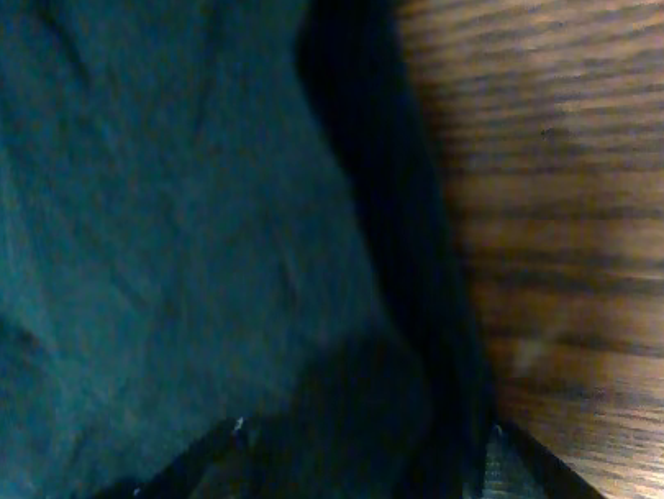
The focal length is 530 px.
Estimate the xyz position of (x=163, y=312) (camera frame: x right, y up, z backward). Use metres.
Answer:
(-0.035, -0.013, -0.112)

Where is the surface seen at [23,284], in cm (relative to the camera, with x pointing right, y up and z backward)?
(-7.6, -0.9, -13.5)

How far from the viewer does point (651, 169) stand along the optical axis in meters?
0.069

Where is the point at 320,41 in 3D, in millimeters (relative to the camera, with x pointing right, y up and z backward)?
(-2, 31, -79)

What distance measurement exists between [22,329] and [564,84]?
14.0cm

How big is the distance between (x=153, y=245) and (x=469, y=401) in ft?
0.221

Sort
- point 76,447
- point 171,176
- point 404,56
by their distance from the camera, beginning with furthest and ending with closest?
point 76,447
point 171,176
point 404,56

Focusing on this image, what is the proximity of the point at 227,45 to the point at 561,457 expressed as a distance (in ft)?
0.292

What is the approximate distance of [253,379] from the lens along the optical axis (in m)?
0.103

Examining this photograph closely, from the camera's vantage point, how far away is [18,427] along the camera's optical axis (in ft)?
0.506

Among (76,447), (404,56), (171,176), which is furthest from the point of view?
(76,447)

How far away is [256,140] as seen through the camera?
8.8 centimetres

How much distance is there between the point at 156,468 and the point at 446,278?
0.090 m

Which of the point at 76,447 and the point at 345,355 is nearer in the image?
the point at 345,355

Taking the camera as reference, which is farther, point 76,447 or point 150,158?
point 76,447

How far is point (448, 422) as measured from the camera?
89 mm

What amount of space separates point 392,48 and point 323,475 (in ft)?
0.250

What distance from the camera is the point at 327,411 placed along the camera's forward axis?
0.096m

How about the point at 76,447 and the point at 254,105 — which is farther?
the point at 76,447

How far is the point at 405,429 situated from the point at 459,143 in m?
0.049

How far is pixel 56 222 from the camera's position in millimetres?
122

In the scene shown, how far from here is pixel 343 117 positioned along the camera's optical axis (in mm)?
82

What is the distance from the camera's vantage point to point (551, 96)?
73 millimetres
